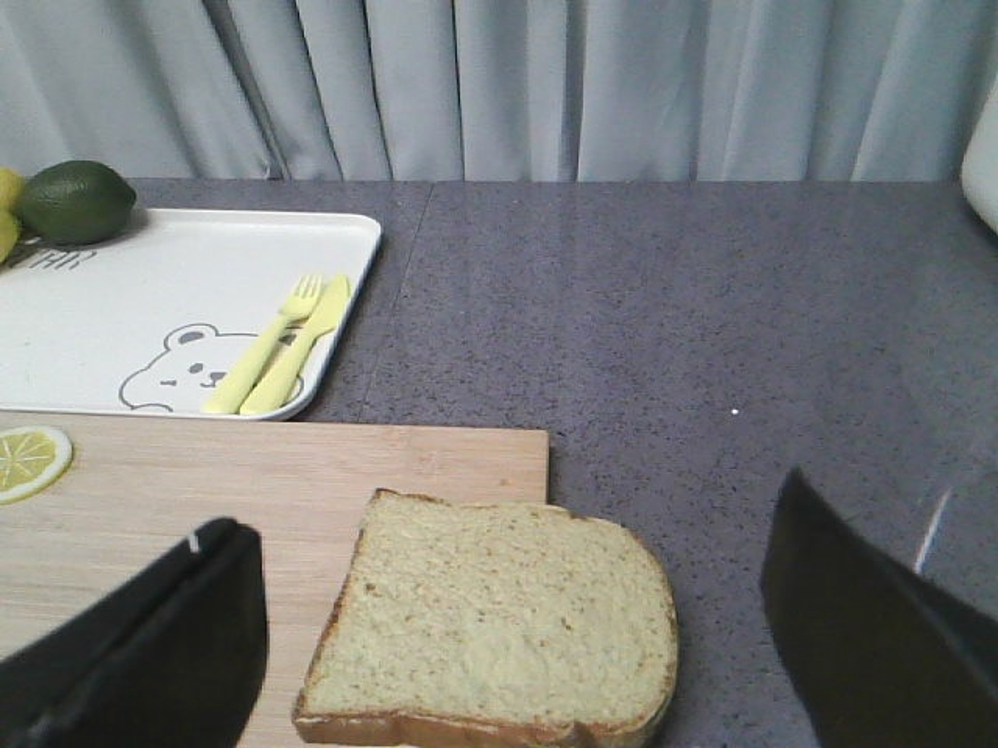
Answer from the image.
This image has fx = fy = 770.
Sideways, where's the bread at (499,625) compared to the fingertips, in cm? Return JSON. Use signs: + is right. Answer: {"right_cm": -0.2}
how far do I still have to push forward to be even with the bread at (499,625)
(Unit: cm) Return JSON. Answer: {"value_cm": 15.8}
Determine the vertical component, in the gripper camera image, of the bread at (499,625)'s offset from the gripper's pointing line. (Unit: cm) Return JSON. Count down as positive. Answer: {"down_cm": 14.2}
